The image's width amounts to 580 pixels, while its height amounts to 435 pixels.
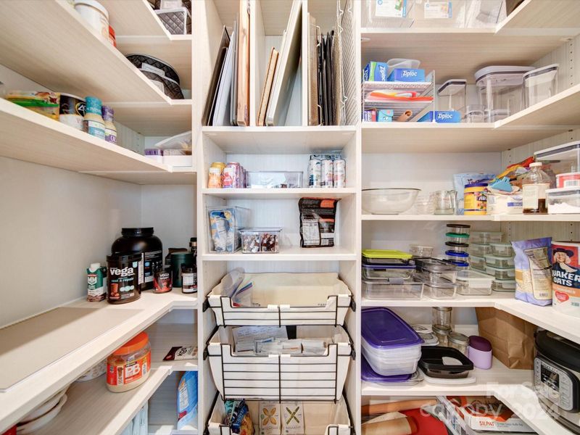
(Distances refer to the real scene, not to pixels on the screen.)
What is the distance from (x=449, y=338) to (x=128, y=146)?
1.98 metres

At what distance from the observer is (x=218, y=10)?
113 cm

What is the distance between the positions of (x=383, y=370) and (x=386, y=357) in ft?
0.23

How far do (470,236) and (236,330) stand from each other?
1412 millimetres

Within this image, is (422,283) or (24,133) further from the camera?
(422,283)

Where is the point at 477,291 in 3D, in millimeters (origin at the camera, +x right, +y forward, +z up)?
(872, 1067, -343)

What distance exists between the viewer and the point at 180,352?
1.04m

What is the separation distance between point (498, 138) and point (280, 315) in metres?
1.30

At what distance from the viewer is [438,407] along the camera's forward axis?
122cm

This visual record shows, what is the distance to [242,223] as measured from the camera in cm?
122

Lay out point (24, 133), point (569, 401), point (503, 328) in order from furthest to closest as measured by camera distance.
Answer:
point (503, 328) → point (569, 401) → point (24, 133)

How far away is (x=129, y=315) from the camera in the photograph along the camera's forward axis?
2.59 ft

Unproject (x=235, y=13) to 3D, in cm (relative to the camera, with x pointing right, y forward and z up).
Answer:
(-28, 115, 103)

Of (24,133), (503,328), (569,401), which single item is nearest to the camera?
(24,133)

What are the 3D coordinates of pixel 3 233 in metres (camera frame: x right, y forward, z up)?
(-0.88, 0.70, -0.05)

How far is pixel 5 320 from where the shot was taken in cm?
70

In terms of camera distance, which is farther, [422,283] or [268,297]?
[268,297]

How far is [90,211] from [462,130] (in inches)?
65.3

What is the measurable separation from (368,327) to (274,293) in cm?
52

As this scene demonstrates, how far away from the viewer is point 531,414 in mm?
866

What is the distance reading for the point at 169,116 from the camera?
3.54 ft

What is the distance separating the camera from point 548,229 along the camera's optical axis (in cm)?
108

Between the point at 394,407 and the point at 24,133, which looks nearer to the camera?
the point at 24,133
